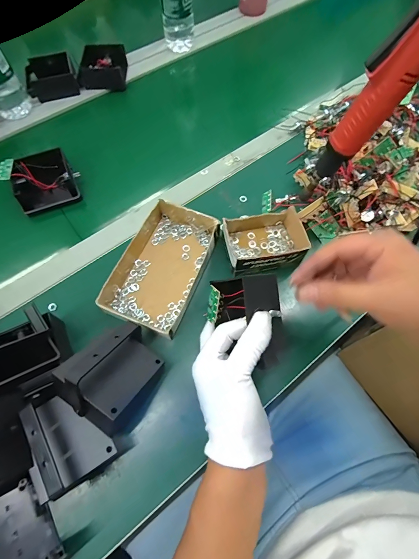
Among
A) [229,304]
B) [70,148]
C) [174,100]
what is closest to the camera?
[229,304]

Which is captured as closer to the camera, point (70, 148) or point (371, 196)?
point (371, 196)

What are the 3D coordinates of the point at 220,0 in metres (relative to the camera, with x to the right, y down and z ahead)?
(0.041, -1.008, 1.042)

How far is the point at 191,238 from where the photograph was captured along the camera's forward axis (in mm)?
435

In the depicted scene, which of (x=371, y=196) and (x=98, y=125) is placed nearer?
(x=371, y=196)

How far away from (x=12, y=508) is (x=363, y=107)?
1.702ft

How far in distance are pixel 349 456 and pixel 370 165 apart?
445mm

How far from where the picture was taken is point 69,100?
578mm

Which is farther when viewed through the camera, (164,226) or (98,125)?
(98,125)

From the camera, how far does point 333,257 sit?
0.260 metres

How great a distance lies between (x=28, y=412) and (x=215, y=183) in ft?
1.288

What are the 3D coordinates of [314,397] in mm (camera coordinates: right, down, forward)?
(185, 206, 506)

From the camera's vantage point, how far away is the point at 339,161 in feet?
1.099

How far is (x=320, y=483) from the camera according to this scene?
424 mm

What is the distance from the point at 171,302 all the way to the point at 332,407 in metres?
0.342

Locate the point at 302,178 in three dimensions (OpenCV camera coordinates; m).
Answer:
(0.150, -0.163, 0.465)

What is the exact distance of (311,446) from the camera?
460mm

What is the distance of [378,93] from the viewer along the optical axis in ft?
0.842

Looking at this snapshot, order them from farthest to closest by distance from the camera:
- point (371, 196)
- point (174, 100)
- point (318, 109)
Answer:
1. point (174, 100)
2. point (318, 109)
3. point (371, 196)

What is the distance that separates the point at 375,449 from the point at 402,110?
557 mm

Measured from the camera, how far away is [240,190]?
1.567 feet

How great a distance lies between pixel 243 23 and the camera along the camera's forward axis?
0.734 metres

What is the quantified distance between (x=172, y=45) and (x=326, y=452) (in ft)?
2.841
